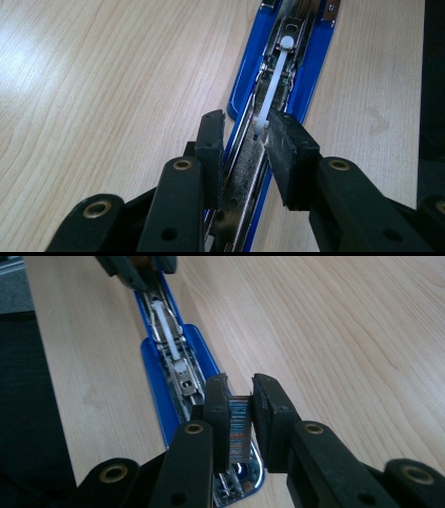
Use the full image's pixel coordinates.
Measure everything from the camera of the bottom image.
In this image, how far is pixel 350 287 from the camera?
0.686 feet

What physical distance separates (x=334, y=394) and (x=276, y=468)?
121 millimetres

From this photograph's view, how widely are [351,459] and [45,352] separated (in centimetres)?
22.1

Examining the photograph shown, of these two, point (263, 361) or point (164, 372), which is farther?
point (263, 361)

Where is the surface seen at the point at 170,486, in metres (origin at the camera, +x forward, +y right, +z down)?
(0.051, -0.012, 0.024)

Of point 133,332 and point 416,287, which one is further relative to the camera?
point 416,287

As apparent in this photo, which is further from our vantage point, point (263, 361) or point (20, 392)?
point (20, 392)

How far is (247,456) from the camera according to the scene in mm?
97

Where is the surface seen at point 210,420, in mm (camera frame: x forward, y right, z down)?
(78, -4, 13)

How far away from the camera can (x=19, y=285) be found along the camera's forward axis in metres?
0.896

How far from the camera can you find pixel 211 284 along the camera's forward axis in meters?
0.207

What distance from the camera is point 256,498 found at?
154mm

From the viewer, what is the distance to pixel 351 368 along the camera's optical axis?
184 millimetres

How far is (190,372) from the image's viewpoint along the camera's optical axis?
0.481ft

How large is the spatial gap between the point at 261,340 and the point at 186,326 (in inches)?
2.48

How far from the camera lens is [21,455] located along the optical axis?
216mm

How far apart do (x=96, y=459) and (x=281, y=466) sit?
137mm
